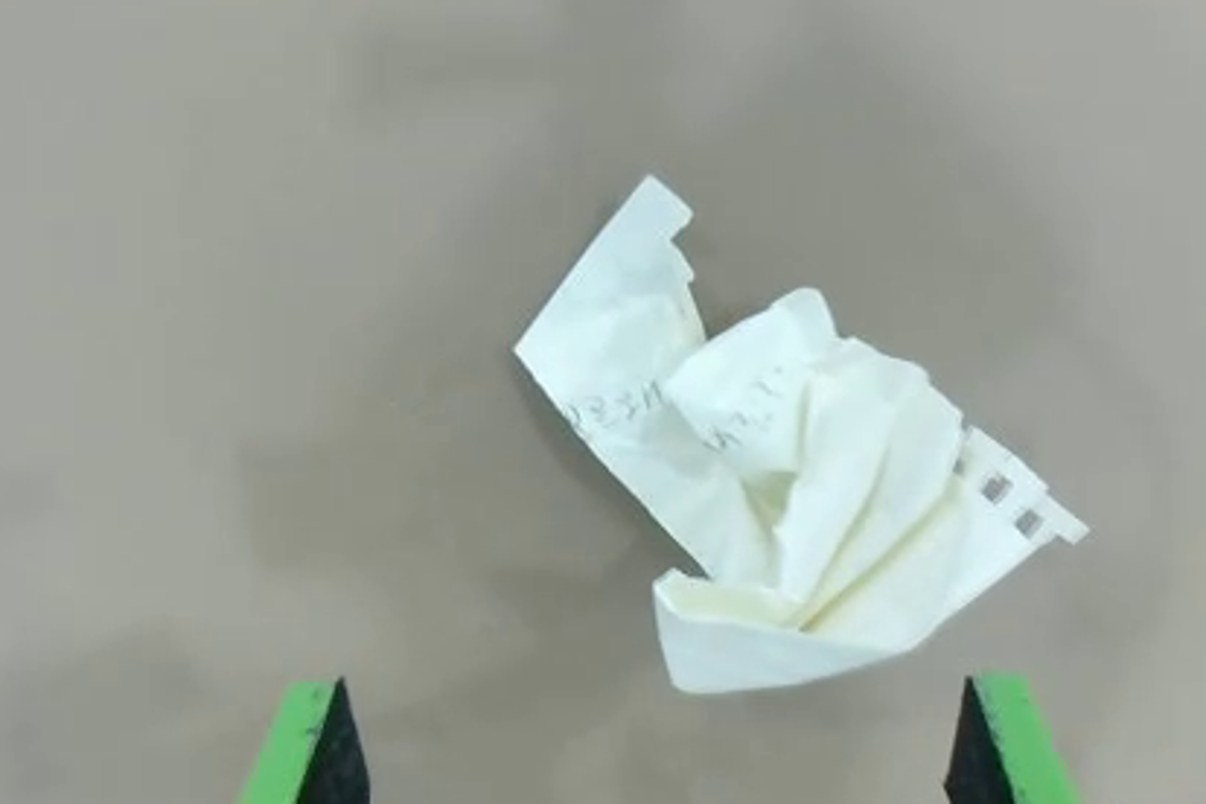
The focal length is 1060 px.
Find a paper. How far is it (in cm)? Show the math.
Pixel: (831, 493)
Endpoints: (550, 301), (920, 639)
Size in the image = sqrt((920 - 550)^2 + (639 - 301)^2) = 501 px
Actual size ≈ 9.1 cm
Distance from the camera = focal length * actual size / size in the image = 1060 * 9.1 / 501 = 19.3 cm
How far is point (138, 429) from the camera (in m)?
0.196
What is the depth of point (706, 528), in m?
0.200
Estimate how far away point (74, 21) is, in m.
0.173
